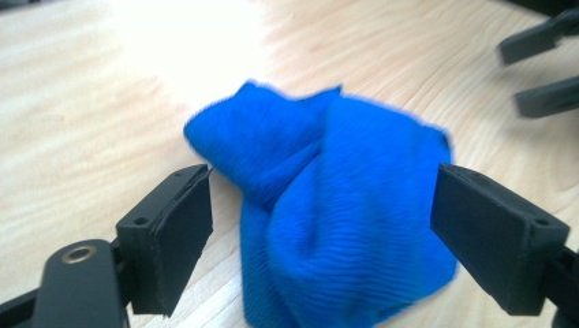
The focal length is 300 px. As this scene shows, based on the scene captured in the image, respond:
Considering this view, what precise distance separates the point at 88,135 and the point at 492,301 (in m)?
0.268

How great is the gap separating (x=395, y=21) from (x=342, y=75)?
130 millimetres

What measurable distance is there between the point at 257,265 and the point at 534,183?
0.651 ft

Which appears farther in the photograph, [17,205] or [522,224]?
[17,205]

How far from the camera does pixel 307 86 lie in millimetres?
252

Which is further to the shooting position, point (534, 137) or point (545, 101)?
point (534, 137)

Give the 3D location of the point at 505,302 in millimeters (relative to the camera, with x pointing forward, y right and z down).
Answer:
(67, 49, 32)

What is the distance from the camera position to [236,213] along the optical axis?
6.95 inches

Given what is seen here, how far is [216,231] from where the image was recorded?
0.169 metres

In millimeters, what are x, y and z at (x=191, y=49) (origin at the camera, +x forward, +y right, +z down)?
(275, -92, -107)

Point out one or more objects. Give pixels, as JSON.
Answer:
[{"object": "cloth", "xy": [328, 205]}]

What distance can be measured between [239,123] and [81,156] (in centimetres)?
11.4

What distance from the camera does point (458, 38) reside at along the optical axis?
31.9 cm

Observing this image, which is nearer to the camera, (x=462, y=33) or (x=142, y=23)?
(x=142, y=23)

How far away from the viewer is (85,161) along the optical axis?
19.2 cm

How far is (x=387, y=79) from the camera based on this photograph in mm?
266

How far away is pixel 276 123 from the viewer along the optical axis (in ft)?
0.543

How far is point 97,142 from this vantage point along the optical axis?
20.2 cm
